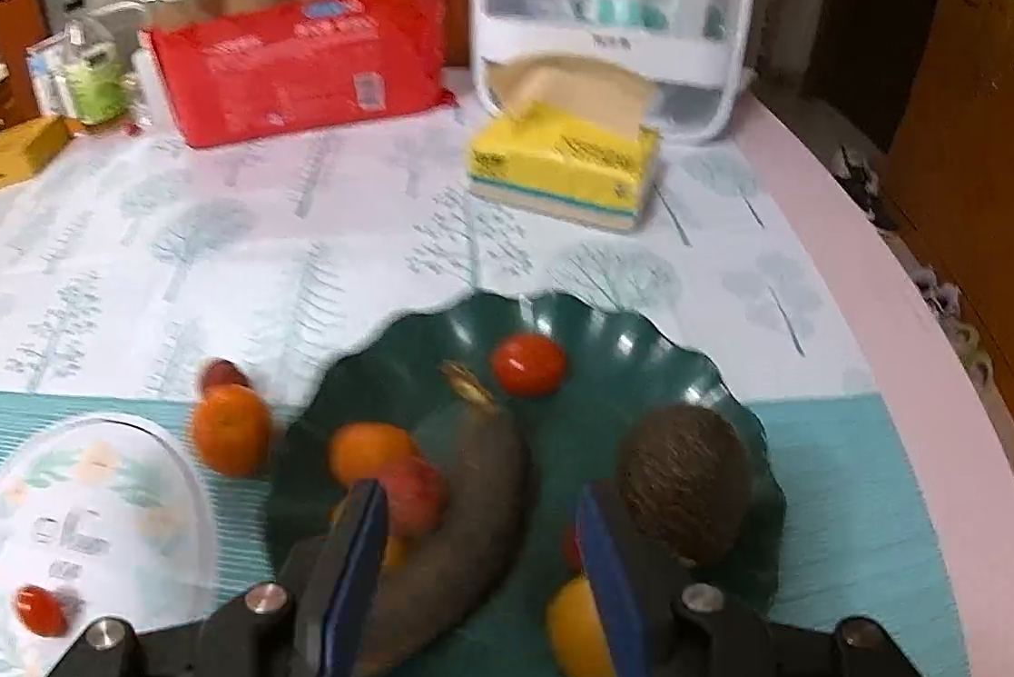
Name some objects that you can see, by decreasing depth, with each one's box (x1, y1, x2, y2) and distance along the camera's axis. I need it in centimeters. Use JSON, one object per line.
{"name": "yellow tissue pack", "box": [467, 80, 660, 231], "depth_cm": 38.2}
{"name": "red tomato", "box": [490, 334, 566, 398], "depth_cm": 28.0}
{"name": "orange fruit", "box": [189, 384, 272, 477], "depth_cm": 24.7}
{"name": "orange fruit", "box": [328, 422, 418, 487], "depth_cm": 23.8}
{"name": "dark avocado", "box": [616, 404, 752, 566], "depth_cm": 20.6}

